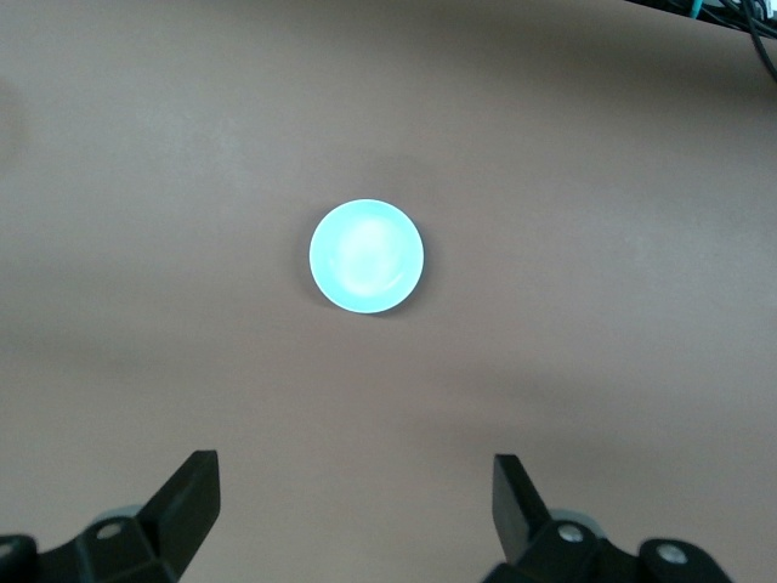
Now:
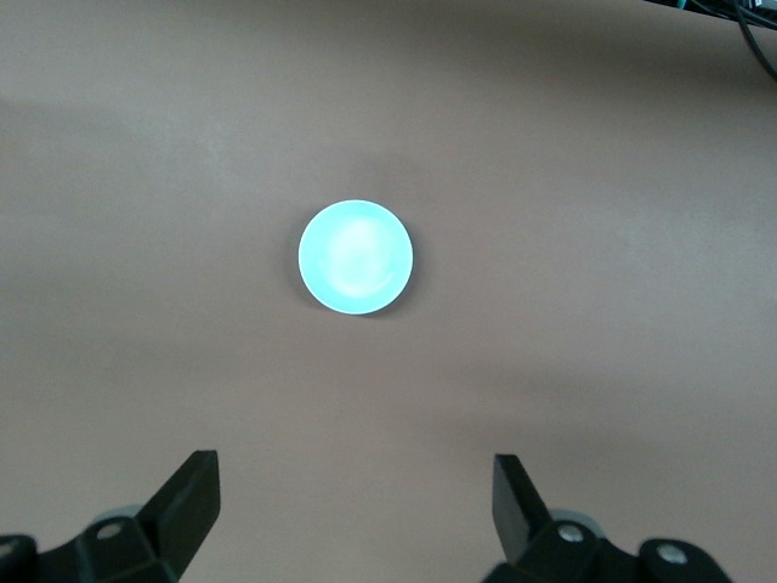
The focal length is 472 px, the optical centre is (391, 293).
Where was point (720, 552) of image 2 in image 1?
[718, 556]
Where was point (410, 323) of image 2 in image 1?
[419, 323]
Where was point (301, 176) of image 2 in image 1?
[314, 174]
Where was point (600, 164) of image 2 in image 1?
[610, 170]
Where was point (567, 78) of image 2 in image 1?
[580, 84]
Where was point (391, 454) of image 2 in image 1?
[396, 453]
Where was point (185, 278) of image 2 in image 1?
[194, 273]
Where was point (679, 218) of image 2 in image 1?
[687, 225]
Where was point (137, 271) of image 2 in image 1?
[147, 265]
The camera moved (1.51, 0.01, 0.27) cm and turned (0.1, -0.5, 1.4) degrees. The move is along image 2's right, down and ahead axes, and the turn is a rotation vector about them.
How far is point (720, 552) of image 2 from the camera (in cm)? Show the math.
In image 1: (718, 556)
Lens distortion: small
With the camera's turn undone = (718, 556) rotated by (-0.1, 0.5, -1.4) degrees = (731, 551)
Parallax in x = 731 − 720 = 11 px
Pixels from centre = 731 − 391 = 340 px
Depth = (focal length × move right − pixels from centre × move ahead) / parallax = (472 × 1.51 − 340 × 0.27) / 11 = (712.72 − 91.8) / 11 = 620.92 / 11 = 56.4 cm
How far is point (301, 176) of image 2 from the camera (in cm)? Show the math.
In image 1: (314, 174)
Lens distortion: small
With the camera's turn undone = (314, 174) rotated by (-0.1, 0.5, -1.4) degrees = (315, 177)
Parallax in x = 315 − 301 = 14 px
Pixels from centre = 315 − 391 = -76 px
Depth = (focal length × move right − pixels from centre × move ahead) / parallax = (472 × 1.51 − (-76) × 0.27) / 14 = (712.72 − (-20.52)) / 14 = 733.24 / 14 = 52.4 cm
